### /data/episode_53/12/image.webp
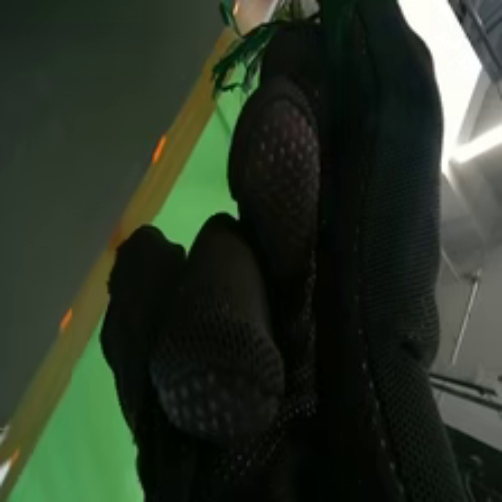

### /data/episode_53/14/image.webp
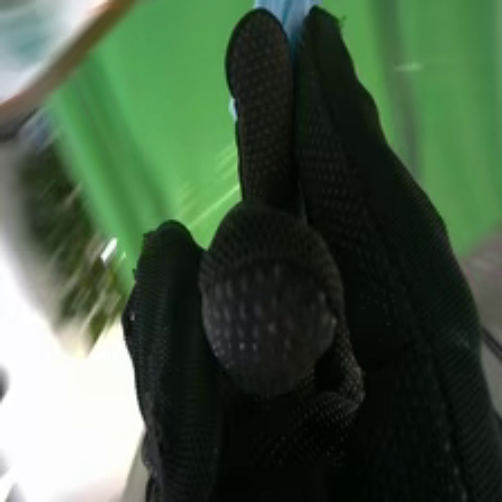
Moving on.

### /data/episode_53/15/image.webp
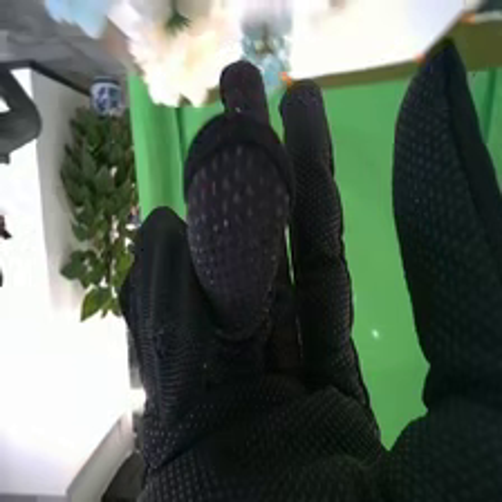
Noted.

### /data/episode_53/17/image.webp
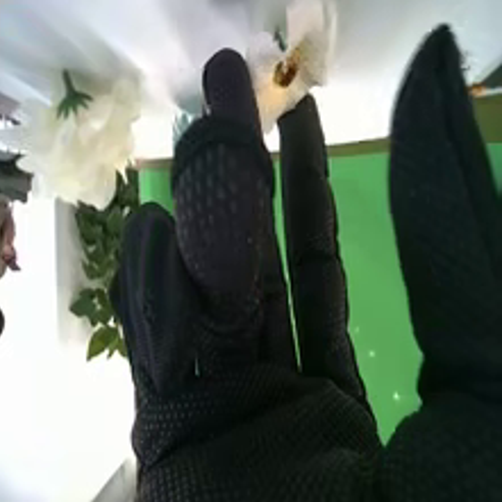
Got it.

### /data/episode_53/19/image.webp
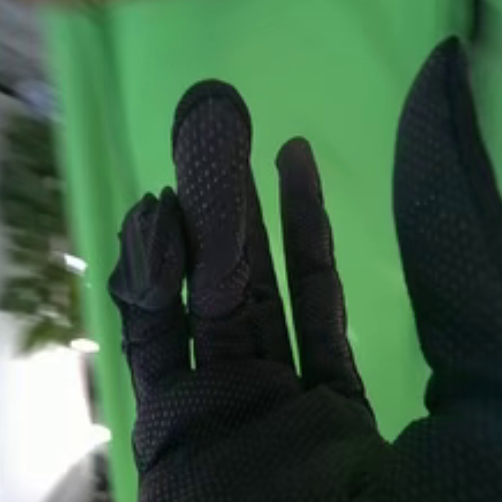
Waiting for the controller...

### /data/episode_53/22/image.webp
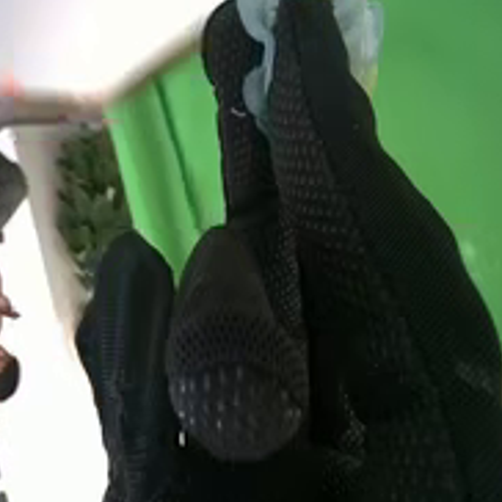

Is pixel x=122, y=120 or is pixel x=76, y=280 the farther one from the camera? pixel x=76, y=280
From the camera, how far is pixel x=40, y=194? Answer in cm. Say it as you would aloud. two hundred forty-six centimetres
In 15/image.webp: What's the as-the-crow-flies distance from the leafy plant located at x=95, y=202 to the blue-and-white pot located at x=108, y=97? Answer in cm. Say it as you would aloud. sixty-one centimetres
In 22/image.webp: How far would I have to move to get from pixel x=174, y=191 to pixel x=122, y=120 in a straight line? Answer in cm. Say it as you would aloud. twenty-five centimetres
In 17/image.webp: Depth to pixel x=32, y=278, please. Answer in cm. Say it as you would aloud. two hundred forty-one centimetres
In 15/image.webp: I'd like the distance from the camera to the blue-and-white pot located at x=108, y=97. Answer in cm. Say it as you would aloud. two hundred forty-eight centimetres
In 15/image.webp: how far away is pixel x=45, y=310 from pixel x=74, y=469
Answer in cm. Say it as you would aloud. one hundred one centimetres
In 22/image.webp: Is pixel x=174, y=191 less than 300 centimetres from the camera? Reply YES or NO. YES
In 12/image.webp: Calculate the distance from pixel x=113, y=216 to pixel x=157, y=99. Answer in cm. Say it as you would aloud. nine centimetres
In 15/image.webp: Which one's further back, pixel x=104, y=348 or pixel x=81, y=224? pixel x=104, y=348
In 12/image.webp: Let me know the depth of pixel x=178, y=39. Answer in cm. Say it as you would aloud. twenty-four centimetres
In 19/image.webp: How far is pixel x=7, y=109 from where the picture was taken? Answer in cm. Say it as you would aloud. two hundred twenty-six centimetres
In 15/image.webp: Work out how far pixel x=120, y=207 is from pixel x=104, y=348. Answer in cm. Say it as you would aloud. one hundred centimetres
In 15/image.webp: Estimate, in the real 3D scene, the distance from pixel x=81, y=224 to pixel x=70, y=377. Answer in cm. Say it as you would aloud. ninety centimetres
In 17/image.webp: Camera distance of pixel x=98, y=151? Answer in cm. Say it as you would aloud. fourteen centimetres
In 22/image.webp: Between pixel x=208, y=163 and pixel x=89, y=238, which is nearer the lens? pixel x=208, y=163
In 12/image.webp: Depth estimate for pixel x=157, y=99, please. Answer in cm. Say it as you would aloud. twenty-five centimetres
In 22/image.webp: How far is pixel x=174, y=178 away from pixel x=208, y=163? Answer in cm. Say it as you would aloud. fifteen centimetres
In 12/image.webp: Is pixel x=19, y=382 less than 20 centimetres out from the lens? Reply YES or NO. NO
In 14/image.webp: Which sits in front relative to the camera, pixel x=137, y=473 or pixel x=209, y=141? pixel x=209, y=141
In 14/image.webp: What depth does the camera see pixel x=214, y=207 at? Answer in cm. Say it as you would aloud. one hundred twenty-nine centimetres
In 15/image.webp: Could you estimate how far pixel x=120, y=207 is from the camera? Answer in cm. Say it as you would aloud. two hundred sixty-five centimetres
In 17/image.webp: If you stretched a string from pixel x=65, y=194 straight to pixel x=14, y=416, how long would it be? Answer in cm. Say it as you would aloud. three hundred twenty-nine centimetres
